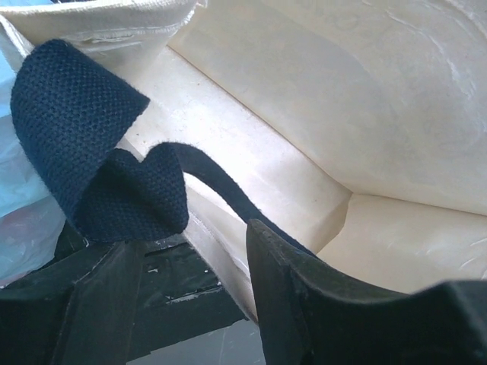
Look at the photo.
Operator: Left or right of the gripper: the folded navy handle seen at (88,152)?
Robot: Should be left.
